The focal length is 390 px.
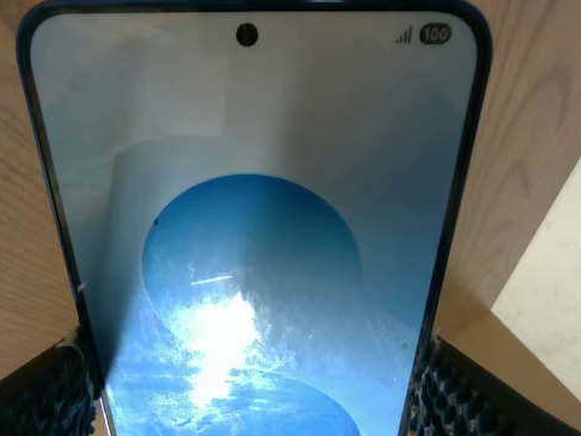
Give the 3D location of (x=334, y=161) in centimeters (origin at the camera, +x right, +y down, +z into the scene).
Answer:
(0.8, -1.0, 7.0)

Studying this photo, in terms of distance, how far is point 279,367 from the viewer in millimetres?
88

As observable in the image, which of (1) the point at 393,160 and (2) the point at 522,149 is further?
(2) the point at 522,149

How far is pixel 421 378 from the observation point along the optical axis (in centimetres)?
9.7

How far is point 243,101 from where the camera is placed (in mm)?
65

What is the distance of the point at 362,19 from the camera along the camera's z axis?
0.200 feet

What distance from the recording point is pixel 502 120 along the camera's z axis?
276mm

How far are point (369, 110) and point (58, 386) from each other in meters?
0.082

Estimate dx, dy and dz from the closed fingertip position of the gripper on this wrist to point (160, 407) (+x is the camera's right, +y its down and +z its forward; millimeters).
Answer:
(-24, 13, 0)

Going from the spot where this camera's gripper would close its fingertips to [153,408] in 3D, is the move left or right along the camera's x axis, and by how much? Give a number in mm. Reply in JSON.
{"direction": "left", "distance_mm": 26}

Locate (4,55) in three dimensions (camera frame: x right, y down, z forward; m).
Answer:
(-0.077, -0.044, 0.099)

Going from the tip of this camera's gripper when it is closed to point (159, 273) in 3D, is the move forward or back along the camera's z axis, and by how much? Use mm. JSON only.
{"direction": "back", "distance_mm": 17}

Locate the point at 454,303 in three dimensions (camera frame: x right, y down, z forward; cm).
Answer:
(26.8, 14.1, 66.9)

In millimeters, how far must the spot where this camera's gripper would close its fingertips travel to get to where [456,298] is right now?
631

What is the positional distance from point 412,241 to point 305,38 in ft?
0.136

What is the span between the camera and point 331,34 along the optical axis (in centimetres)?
6.2

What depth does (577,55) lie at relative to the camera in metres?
0.263

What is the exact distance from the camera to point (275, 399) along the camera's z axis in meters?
0.093

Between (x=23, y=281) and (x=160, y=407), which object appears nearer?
(x=160, y=407)

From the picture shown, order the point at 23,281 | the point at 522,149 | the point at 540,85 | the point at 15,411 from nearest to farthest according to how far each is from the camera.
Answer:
the point at 15,411, the point at 23,281, the point at 540,85, the point at 522,149

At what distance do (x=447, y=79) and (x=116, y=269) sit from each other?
0.070 m

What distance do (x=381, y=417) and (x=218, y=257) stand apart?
0.057m

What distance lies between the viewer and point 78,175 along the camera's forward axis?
69 mm

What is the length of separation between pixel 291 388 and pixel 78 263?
5.5cm

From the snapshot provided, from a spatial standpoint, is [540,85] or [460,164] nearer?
[460,164]

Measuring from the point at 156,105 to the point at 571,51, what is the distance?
285 mm

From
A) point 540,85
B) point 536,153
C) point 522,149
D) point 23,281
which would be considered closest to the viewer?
point 23,281
